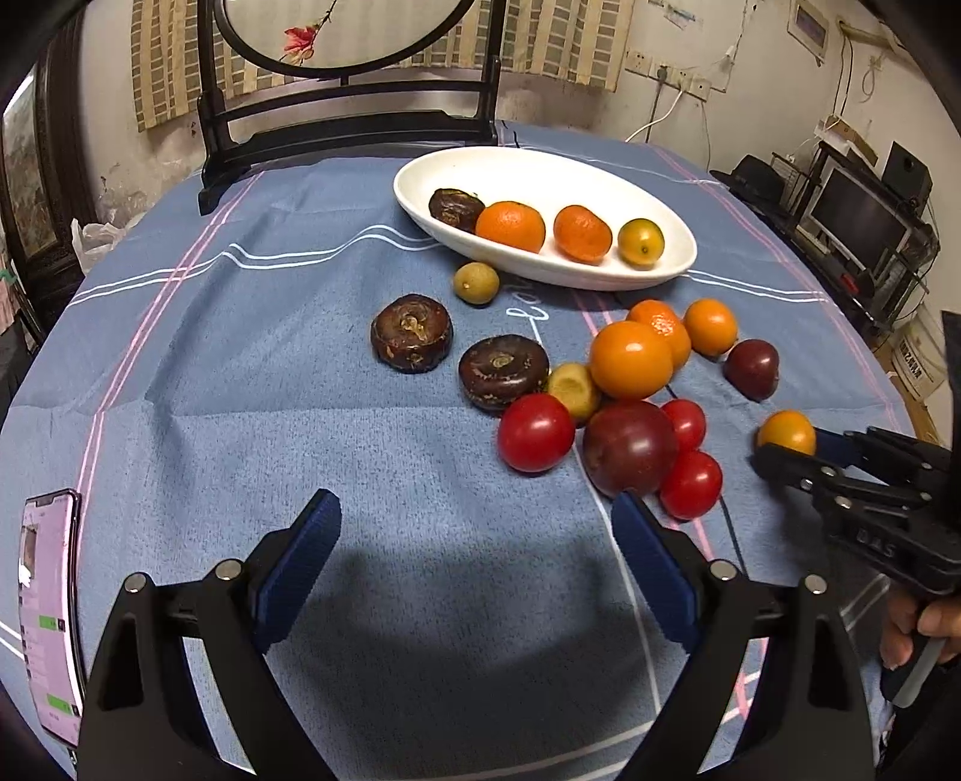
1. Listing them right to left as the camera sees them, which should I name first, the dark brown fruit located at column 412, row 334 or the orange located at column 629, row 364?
the orange
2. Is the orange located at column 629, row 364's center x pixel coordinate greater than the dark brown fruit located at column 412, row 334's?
yes
